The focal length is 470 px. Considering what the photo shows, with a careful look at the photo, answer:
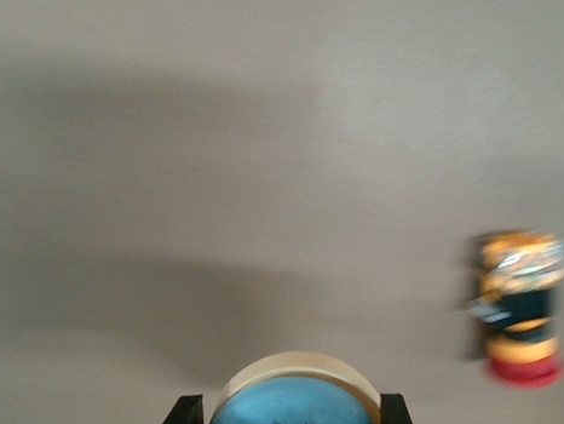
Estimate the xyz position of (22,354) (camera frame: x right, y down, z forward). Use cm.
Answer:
(-13.4, 7.4, 24.7)

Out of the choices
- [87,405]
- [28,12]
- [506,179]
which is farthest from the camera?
[87,405]

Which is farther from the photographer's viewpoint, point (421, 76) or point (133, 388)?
point (133, 388)

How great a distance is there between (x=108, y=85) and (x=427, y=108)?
0.148 meters

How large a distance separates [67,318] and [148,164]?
0.297 ft

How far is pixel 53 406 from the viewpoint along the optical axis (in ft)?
0.833

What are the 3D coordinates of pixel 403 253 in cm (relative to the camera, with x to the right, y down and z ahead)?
(6.4, 2.2, 24.1)

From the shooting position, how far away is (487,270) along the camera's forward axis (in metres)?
0.229

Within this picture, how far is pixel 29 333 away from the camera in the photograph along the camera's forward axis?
0.245m

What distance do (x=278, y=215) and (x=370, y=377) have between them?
0.108 m

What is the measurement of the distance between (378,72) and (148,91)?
106mm

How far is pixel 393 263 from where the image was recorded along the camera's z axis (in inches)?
9.53

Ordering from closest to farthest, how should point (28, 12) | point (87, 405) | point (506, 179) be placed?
point (28, 12) → point (506, 179) → point (87, 405)

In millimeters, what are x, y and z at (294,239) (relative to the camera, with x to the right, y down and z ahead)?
(7, 14, 238)

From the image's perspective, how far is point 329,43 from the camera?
0.218 m

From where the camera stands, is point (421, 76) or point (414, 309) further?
point (414, 309)

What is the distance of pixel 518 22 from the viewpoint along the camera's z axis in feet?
0.714

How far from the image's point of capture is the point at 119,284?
24.0 cm

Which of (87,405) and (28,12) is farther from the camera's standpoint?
(87,405)

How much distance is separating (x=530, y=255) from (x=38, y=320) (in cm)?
24.8

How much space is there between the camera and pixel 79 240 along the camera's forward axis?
0.235 m

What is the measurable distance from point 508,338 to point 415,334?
1.92 inches

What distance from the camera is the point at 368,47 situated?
219mm
